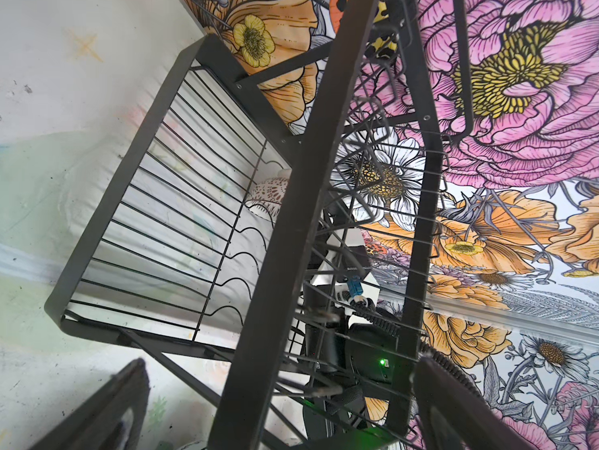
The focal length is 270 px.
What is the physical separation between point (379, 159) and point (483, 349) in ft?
2.191

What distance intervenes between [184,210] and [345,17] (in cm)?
25.6

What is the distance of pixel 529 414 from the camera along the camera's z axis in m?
0.701

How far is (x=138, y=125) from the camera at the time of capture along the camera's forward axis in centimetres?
27.3

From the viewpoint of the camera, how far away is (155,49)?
0.929ft

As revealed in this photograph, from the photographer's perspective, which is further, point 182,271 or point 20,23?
point 182,271

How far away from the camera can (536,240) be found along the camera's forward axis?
0.496 m

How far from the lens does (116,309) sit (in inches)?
10.52

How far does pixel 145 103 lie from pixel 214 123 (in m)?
0.089

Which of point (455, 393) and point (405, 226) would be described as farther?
point (405, 226)

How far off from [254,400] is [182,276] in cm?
26.9

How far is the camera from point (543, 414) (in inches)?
27.20

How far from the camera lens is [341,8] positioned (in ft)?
0.929

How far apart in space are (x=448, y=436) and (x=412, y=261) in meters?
0.210

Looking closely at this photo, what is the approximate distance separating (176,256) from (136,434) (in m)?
0.255

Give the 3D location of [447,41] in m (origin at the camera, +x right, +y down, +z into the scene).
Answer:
(0.148, -0.172, 0.280)

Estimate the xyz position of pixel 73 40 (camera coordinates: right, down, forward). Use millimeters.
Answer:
(-200, -152, 225)

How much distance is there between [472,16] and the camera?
0.257m

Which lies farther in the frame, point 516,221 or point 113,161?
point 516,221

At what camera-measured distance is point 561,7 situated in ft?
0.773

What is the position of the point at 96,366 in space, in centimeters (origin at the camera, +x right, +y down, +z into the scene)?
(-20.0, 13.0, 25.6)

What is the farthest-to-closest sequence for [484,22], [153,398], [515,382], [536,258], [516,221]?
1. [515,382]
2. [536,258]
3. [516,221]
4. [153,398]
5. [484,22]

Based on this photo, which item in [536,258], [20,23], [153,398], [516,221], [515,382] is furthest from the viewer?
[515,382]
